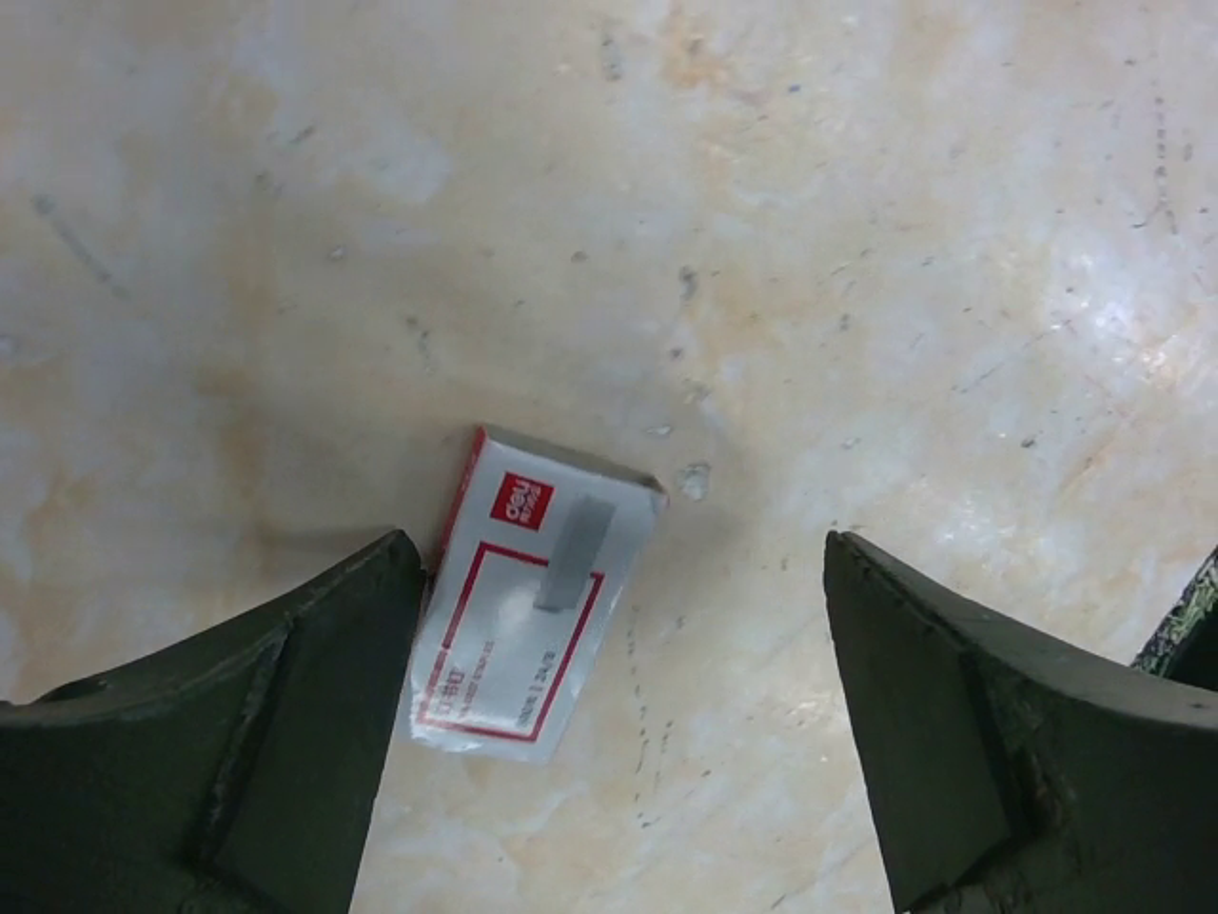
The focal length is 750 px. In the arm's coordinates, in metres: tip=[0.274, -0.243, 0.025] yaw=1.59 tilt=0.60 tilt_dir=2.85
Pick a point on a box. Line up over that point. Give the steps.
Box: at (547, 532)
Going straight down, the gripper lands at: (621, 548)
Error right in the image ≈ -0.015 m
Error up in the image ≈ 0.005 m
Image right, in the arm's axes = (cos(yaw), sin(yaw)) = (cos(1.59), sin(1.59)) = (-0.019, 1.000)
Image up, in the arm's axes = (-sin(yaw), cos(yaw)) = (-1.000, -0.019)
Move = error right · image right + error up · image up = -0.015 · (-0.019, 1.000) + 0.005 · (-1.000, -0.019) = (-0.005, -0.015) m
Target = tip + move = (0.274, -0.243) + (-0.005, -0.015) = (0.269, -0.258) m
Distance to move = √((-0.005)² + (-0.015)²) = 0.016 m
Lined up to begin with (within 0.02 m)? 0.016 < 0.02, so yes
